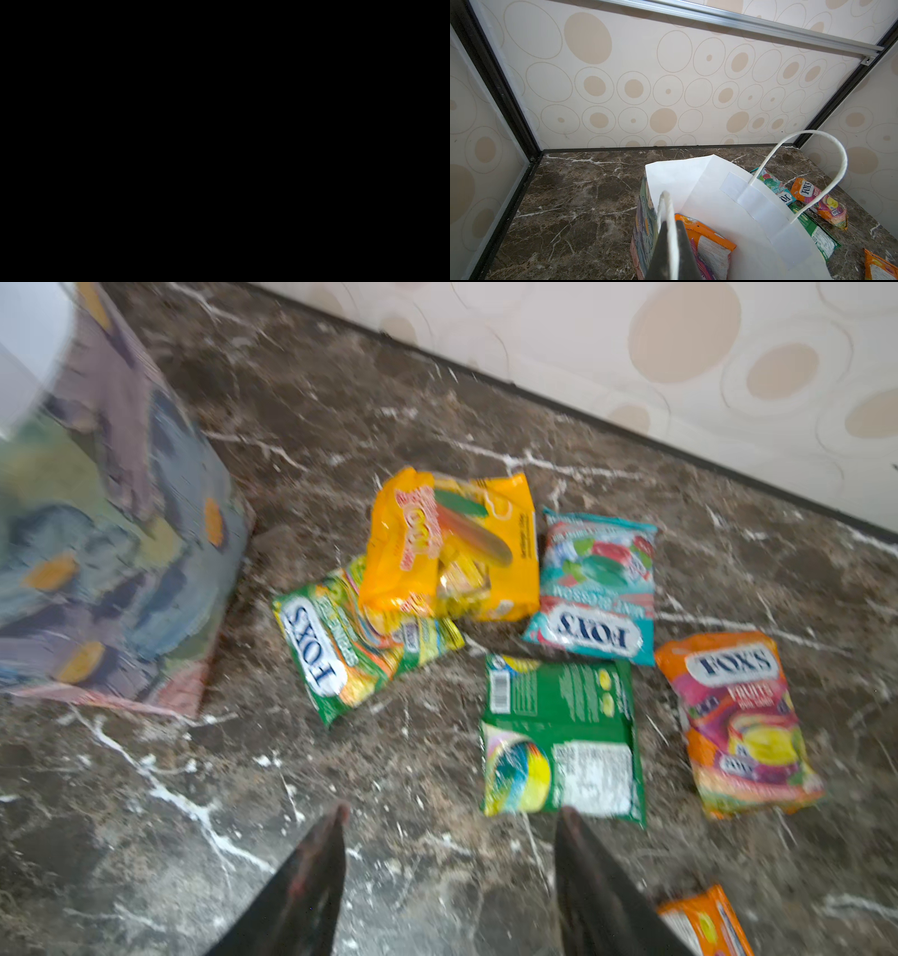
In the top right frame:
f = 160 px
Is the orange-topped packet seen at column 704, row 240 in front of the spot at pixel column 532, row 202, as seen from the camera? yep
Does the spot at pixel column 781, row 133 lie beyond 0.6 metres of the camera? yep
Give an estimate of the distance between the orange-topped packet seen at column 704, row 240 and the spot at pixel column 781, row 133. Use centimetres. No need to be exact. about 75 centimetres
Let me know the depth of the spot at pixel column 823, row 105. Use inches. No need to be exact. about 29 inches
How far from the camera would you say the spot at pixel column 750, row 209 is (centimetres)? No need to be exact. about 24 centimetres
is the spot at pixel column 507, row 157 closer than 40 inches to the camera yep
